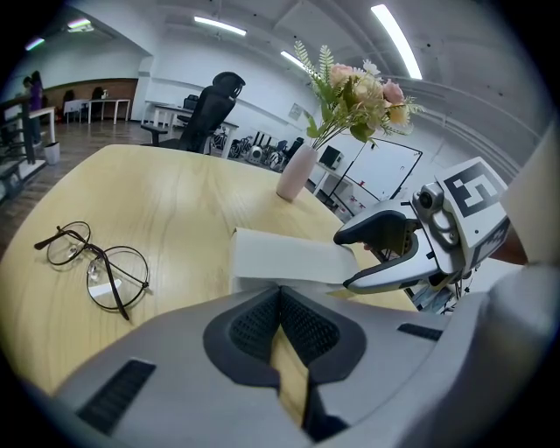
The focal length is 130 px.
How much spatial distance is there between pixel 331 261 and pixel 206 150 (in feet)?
4.33

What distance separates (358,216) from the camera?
0.585 ft

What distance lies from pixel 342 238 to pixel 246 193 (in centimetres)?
19.0

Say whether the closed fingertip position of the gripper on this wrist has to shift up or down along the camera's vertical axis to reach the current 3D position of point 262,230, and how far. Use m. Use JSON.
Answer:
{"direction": "up", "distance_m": 0.041}

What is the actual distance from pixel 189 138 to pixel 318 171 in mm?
4083

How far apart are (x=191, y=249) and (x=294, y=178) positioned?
246 millimetres

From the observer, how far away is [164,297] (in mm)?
76

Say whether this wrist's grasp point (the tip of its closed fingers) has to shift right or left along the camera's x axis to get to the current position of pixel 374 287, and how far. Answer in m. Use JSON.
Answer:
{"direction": "right", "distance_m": 0.089}

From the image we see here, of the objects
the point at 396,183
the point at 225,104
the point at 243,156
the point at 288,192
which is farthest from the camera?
the point at 243,156

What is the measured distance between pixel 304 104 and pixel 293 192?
5803 millimetres

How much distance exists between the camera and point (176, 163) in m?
0.23

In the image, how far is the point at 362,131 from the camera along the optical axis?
0.545 ft

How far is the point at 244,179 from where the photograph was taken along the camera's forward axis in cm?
30.4

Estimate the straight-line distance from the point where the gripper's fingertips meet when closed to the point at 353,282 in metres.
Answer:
0.07

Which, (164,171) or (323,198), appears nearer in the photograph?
(164,171)

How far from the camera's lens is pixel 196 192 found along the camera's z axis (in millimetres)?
190

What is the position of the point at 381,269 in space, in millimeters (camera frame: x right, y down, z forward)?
(105, 49, 114)

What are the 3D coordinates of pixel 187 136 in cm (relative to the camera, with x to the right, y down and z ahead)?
(-70.0, -65.3, 78.2)

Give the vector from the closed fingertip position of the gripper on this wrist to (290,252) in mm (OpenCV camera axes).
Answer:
(2, -25, 14)

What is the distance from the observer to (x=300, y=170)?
281 mm

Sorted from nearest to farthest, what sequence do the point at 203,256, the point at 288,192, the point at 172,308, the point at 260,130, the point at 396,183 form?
the point at 172,308
the point at 203,256
the point at 288,192
the point at 396,183
the point at 260,130

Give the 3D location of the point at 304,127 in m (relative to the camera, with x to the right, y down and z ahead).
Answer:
(0.940, -3.778, 4.589)

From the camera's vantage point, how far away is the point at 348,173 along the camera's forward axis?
2.55 meters

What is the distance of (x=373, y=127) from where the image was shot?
0.506 feet

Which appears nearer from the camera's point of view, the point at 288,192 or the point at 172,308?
the point at 172,308

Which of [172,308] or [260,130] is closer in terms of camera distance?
[172,308]

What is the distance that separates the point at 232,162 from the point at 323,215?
308 millimetres
